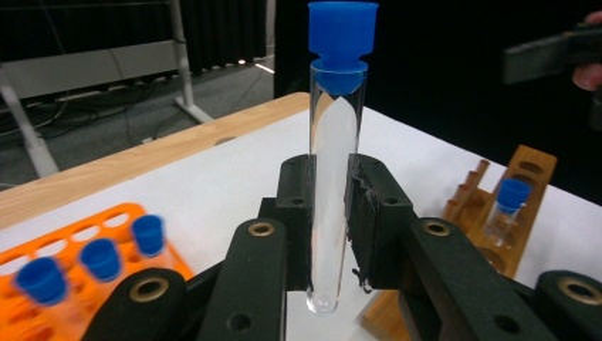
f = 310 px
What's the real length of the blue cap at column 40, row 279, longest dimension? Round it. 2 cm
